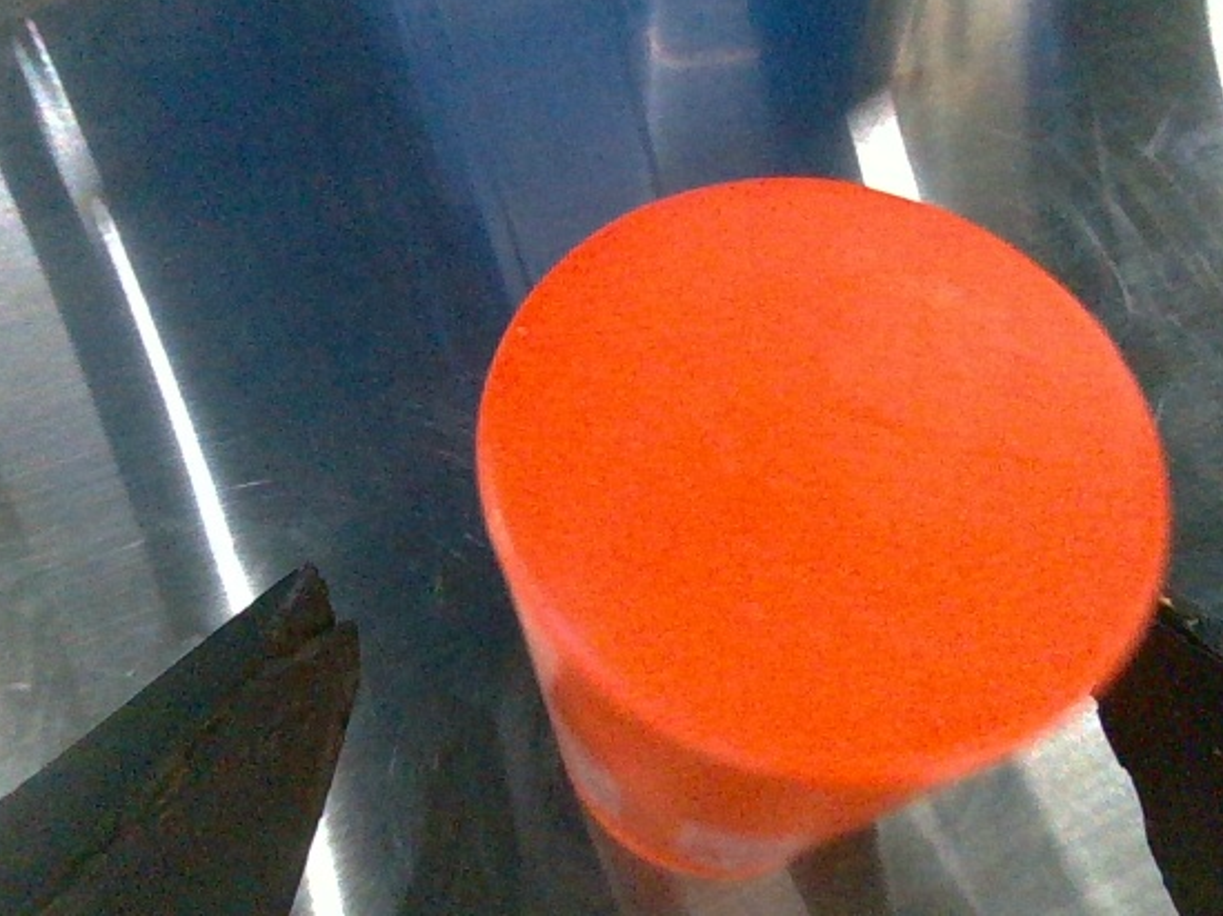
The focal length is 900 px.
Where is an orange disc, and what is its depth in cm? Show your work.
Location: (826, 494)
Opposite edges: (485, 392), (1159, 579)
Size in the image = sqrt((1159 - 485)^2 + (579 - 392)^2) = 699 px
Actual size: about 4.6 cm
Distance = focal length * actual size / size in the image = 900 * 4.6 / 699 = 5.9 cm
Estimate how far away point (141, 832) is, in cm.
6.5
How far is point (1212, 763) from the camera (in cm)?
7.9
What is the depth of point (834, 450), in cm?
5.8
